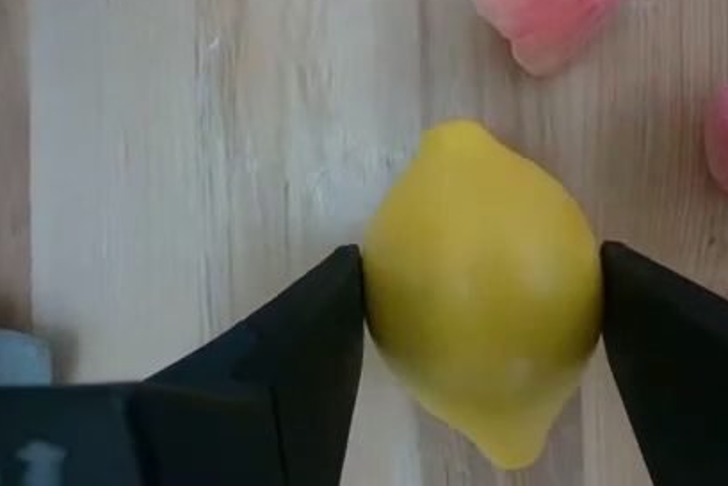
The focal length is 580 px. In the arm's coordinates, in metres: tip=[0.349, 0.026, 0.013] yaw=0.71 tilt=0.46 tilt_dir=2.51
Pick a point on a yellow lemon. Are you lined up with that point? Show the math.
Yellow lemon: pixel (485, 282)
Going straight down, the gripper lands at: (478, 272)
Offset right in the image ≈ 0.001 m
Offset up in the image ≈ 0.000 m
Image right, in the arm's axes = (cos(yaw), sin(yaw)) = (cos(0.71), sin(0.71)) = (0.758, 0.652)
Image up, in the arm's axes = (-sin(yaw), cos(yaw)) = (-0.652, 0.758)
Move = offset right × image right + offset up × image up = 0.001 × (0.758, 0.652) + 0.000 × (-0.652, 0.758) = (0.001, 0.001) m
Goal = tip + move = (0.349, 0.026) + (0.001, 0.001) = (0.350, 0.027) m
Distance to move = √(0.001² + 0.001²) = 0.001 m
Lined up (within 0.02 m)? 0.001 < 0.02, so yes
